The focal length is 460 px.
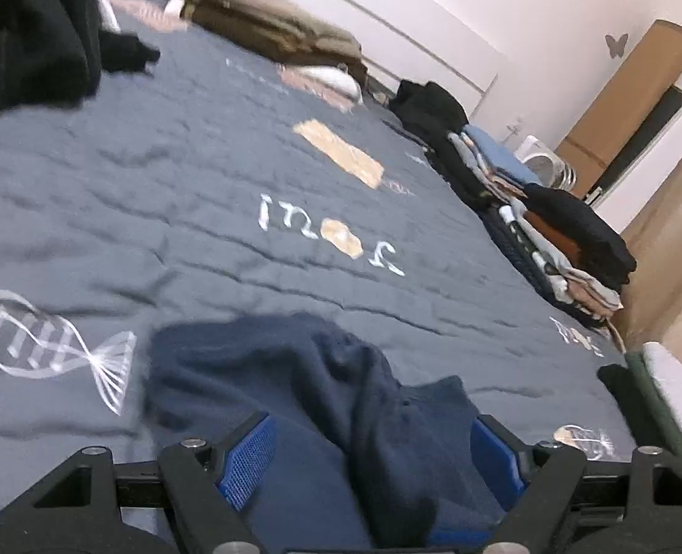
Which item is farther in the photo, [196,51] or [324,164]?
[196,51]

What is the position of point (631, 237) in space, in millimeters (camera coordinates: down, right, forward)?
(-181, 1187, 1629)

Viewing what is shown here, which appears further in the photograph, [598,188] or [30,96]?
[598,188]

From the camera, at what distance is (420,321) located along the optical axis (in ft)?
1.570

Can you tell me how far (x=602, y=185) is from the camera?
6.005ft

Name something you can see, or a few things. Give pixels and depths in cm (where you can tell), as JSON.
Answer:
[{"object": "navy garment", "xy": [292, 390]}, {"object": "grey quilt", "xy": [175, 199], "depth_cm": 39.0}]

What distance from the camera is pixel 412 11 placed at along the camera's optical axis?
1.543 m

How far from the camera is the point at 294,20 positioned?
122.5cm

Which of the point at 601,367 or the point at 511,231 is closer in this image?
the point at 601,367

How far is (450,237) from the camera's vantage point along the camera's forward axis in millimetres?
788

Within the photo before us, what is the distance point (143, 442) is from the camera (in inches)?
8.02

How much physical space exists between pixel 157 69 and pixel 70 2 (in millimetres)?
318

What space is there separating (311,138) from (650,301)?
54.90 inches

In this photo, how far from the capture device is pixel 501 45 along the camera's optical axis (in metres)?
1.715

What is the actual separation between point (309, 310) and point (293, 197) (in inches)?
8.03

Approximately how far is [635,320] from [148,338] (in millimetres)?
1725

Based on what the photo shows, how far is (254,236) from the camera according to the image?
42.0 centimetres

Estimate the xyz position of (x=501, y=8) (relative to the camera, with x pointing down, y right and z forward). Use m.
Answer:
(-1.137, 0.644, 1.606)
